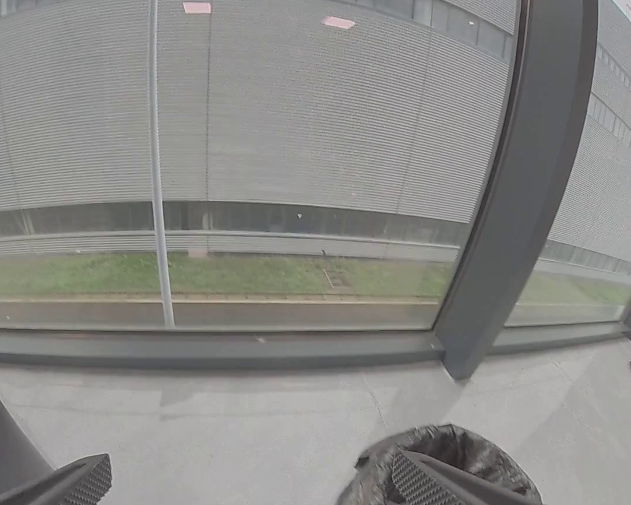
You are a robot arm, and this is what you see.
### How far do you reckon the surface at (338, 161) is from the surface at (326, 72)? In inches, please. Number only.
6.6

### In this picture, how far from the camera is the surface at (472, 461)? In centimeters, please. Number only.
31.5

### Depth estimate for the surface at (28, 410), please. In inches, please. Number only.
15.3

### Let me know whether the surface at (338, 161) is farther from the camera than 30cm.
Yes

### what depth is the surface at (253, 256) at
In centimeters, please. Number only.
64.0

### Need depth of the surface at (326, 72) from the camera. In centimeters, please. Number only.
52.5

